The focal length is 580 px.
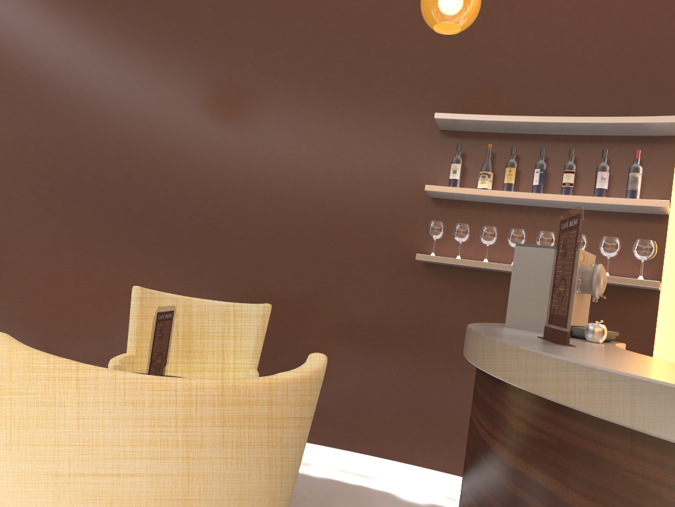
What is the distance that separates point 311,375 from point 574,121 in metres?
2.63

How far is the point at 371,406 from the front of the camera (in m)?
3.78

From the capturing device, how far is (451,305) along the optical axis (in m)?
3.68

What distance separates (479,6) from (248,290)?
7.34ft

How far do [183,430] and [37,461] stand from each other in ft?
0.83

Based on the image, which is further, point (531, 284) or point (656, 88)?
point (656, 88)

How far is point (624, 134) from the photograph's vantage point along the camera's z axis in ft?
11.0

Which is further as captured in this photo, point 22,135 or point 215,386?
point 22,135

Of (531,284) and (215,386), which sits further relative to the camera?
(531,284)

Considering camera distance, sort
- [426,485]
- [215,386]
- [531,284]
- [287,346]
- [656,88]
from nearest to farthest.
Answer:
[215,386]
[531,284]
[656,88]
[426,485]
[287,346]

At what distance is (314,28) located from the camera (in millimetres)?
4011

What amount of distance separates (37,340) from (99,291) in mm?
530

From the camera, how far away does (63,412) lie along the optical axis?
1.02 metres

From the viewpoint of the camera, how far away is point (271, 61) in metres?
4.03

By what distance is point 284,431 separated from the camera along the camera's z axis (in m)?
1.21

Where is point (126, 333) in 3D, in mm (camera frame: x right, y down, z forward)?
(-1439, 546, 3983)

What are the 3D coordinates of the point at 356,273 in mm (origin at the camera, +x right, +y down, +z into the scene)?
(124, 133, 3857)

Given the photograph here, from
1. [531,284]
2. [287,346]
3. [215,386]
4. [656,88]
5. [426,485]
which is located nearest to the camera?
[215,386]

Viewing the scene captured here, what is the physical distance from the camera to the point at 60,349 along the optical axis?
3.96 metres

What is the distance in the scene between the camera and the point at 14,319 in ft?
13.0

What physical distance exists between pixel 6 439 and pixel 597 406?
1116 millimetres

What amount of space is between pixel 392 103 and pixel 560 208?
1.27 m

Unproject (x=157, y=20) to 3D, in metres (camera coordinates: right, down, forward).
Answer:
(-1.25, -1.62, 4.07)
